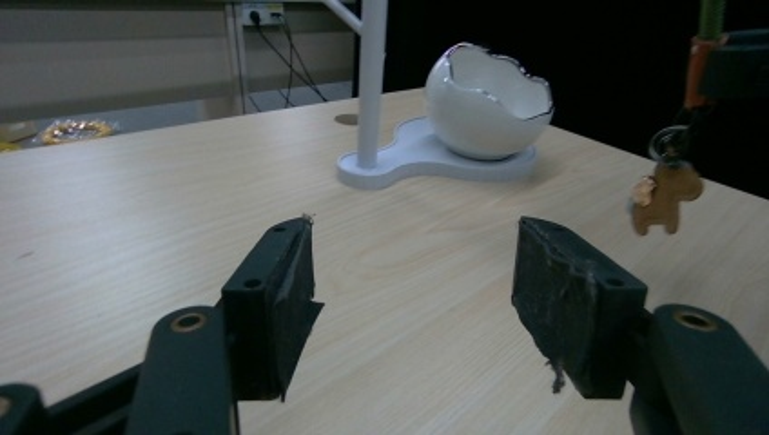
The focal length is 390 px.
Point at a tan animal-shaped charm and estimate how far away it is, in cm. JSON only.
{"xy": [666, 187], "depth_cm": 23.2}
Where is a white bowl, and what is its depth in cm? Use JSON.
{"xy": [490, 104], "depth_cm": 35.9}
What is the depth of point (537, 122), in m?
0.378
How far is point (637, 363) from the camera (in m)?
0.068
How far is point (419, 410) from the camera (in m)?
0.192
